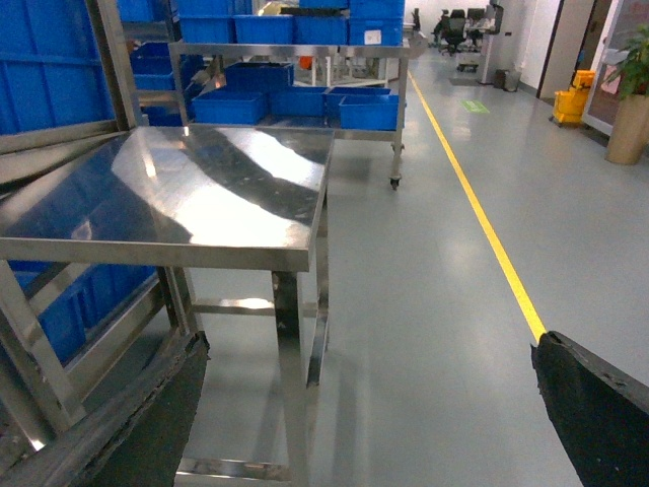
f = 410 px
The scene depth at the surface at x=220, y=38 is 246.4 cm.
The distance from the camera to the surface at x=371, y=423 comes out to 121.1 cm.
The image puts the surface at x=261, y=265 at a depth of 56.4 cm.
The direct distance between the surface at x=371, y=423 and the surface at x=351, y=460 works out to 13.3 cm.
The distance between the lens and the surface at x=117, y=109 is 105.6 cm.
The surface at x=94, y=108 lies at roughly 105.0 cm from the camera.
